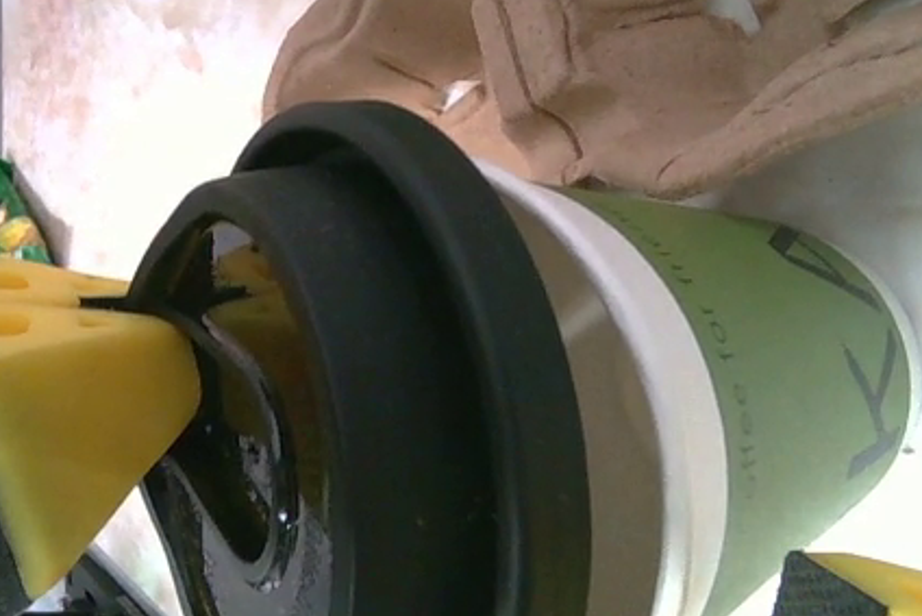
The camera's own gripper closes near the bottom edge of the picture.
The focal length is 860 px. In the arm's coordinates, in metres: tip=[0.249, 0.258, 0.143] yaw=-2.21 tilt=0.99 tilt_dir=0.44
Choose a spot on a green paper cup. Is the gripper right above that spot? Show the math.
Green paper cup: pixel (751, 373)
Going straight down, the gripper lands at: (365, 596)
Gap right in the image ≈ 0.017 m
Gap up in the image ≈ 0.022 m
Image right, in the arm's axes = (cos(yaw), sin(yaw)) = (cos(-2.21), sin(-2.21)) = (-0.597, -0.803)
Image up, in the arm's axes = (-sin(yaw), cos(yaw)) = (0.803, -0.597)
Move = gap right · image right + gap up · image up = 0.017 · (-0.597, -0.803) + 0.022 · (0.803, -0.597) = (0.008, -0.027) m
Goal = tip + move = (0.249, 0.258) + (0.008, -0.027) = (0.257, 0.231) m
Distance to move = √(0.008² + (-0.027)²) = 0.028 m
Lined up (within 0.02 m)? 0.028 ≥ 0.02, so no
